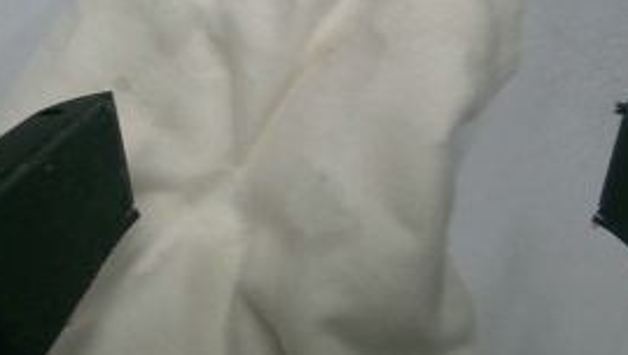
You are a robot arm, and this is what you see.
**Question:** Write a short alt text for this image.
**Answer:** Close-up from a gripper camera of wrinkled off-white fabric lying on a light surface.

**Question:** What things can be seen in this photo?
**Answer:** A crumpled cream-coloured cloth on a pale surface, with dark gripper jaws at the left and right edges.

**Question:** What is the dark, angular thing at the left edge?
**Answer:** A gripper jaw

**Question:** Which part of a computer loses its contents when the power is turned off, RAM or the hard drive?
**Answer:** RAM

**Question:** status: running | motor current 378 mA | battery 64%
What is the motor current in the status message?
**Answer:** The motor current is 378 mA.

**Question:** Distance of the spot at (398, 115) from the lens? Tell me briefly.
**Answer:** Roughly 8.6cm from the viewpoint.

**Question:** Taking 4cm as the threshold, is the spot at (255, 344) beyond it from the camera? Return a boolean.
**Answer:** true

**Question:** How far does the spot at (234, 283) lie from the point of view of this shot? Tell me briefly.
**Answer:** About 9.4cm from the camera.

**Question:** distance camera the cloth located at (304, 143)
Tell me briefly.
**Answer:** The depth is 9.2cm.

